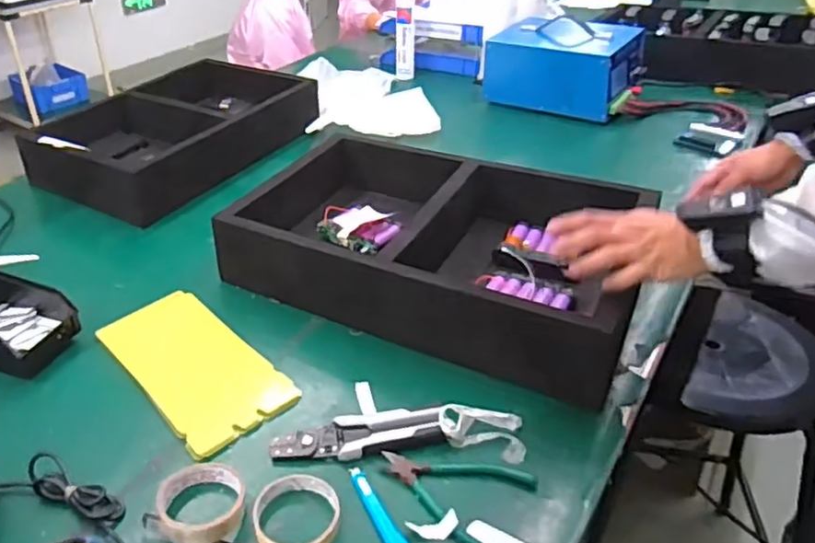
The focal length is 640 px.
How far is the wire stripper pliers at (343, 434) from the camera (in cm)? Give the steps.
Edge pixels: (268, 449), (440, 427)
True span across the line of sight ≈ 19.0 cm
Apparent span = √((440 - 268)² + (449 - 427)²) = 173 px
Distance = focal length · true span / apparent span = 640 · 19.0 / 173 = 70.3 cm
